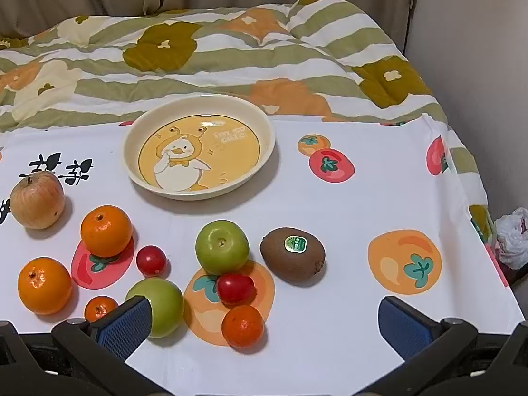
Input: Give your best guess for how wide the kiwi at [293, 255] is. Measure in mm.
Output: around 63 millimetres
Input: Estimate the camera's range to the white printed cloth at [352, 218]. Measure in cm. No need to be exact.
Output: around 40 centimetres
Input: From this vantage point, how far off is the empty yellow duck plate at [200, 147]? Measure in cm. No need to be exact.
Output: around 47 centimetres
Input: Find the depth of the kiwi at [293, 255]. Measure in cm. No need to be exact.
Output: around 33 centimetres
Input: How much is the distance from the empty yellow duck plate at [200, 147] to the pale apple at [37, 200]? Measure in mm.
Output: around 224 millimetres
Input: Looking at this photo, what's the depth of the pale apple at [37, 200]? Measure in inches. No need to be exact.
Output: around 14 inches
